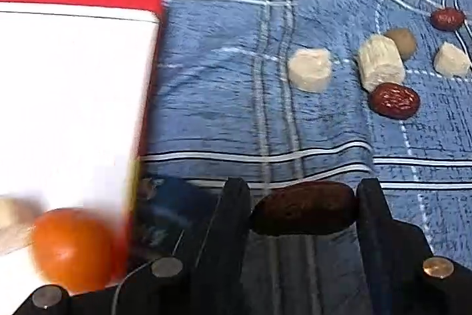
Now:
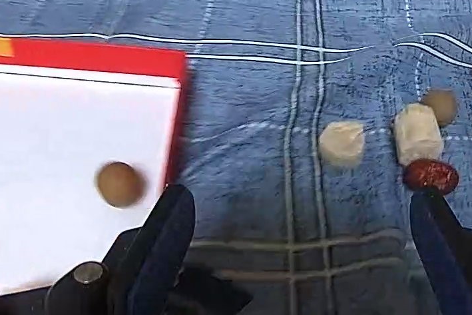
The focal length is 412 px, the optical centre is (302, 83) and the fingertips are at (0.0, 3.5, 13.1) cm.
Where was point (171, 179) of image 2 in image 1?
[151, 98]
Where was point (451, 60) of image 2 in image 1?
[409, 7]
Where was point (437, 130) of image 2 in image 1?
[399, 60]
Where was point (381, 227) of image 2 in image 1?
[350, 140]
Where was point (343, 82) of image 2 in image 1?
[310, 16]
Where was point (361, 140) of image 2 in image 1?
[328, 65]
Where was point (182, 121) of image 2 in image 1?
[158, 49]
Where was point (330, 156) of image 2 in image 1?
[299, 79]
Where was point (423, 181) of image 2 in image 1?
[386, 102]
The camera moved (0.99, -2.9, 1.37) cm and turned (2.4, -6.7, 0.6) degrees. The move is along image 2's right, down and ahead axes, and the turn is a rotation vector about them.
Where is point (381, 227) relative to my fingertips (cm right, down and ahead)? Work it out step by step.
In image 1: (350, 140)
Lens distortion: too large to triangulate
Depth ~ 17.5 cm
Right of the camera ~ 3.6 cm
Down from the camera ~ 6.5 cm
From the fingertips = (right, down, depth) - fingertips = (3.6, 6.5, 17.5) - (0.0, 3.5, 13.1) = (3.6, 3.0, 4.4) cm
Between the fingers? no
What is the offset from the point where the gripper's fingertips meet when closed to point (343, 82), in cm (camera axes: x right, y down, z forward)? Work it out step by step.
In image 1: (310, 16)
Lens distortion: small
With the camera's turn undone = (310, 16) rotated by (-2.4, 6.7, -0.6) degrees = (358, 33)
Shift in y = 33 - 82 = -49 px
Pixels from centre = 33 - 83 = -50 px
Depth = (focal length * move down - pixels from centre * move ahead) / shift = (412 * (-2.9) - (-50) * 1.37) / (-49) = (-1194.8 - (-68.5)) / (-49) = -1126.3 / (-49) = 23.0 cm
Right of the camera = (x - centre x) * depth / focal length = (343 - 302) * 23.0 / 412 = 2.3 cm
Down from the camera = (y - centre y) * depth / focal length = (82 - 83) * 23.0 / 412 = -0.1 cm
From the fingertips = (right, down, depth) - fingertips = (2.3, -0.1, 23.0) - (0.0, 3.5, 13.1) = (2.3, -3.6, 9.9) cm
Between the fingers? no
